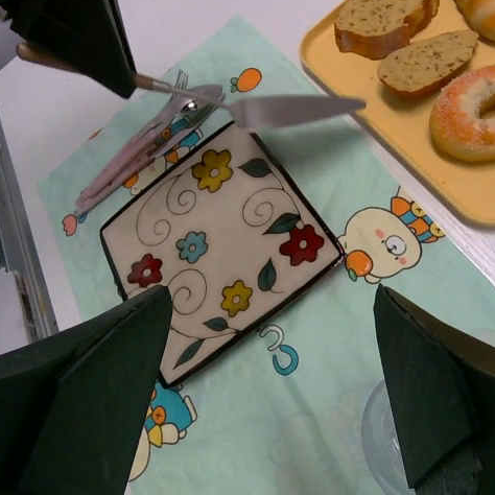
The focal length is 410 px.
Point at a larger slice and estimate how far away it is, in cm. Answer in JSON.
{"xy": [383, 20], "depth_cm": 40.8}
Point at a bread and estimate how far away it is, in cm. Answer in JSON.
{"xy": [430, 63], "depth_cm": 37.6}
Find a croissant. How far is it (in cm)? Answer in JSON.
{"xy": [493, 9], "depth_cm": 36.5}
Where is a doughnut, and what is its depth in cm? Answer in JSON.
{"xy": [493, 111], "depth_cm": 35.2}
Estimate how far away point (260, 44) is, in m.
0.495
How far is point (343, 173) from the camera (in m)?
0.399
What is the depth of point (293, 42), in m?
0.476
